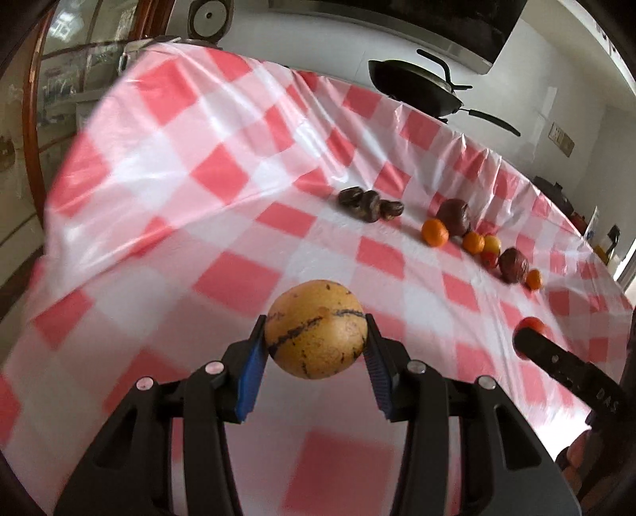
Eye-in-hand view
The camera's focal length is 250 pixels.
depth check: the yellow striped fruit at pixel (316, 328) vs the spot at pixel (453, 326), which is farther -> spot at pixel (453, 326)
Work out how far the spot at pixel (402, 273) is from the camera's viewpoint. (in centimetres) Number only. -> 25
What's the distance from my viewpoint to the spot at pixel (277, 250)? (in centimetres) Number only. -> 22
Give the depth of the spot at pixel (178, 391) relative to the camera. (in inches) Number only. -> 3
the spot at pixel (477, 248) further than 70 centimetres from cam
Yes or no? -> No
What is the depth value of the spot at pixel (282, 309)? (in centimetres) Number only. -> 10
